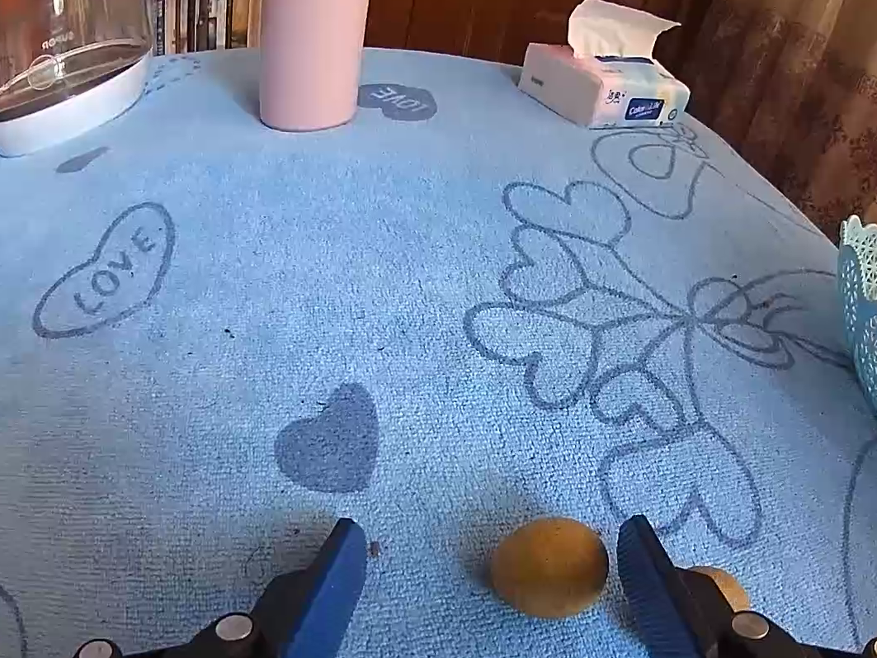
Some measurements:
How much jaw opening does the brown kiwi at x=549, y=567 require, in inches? 1.1 inches
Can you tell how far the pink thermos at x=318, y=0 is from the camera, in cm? 19.8 centimeters
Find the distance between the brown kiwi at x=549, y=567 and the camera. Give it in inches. 4.3 inches
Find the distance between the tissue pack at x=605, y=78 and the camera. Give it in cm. 31.5 centimeters
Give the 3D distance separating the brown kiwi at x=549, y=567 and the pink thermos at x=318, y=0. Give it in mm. 285 millimeters
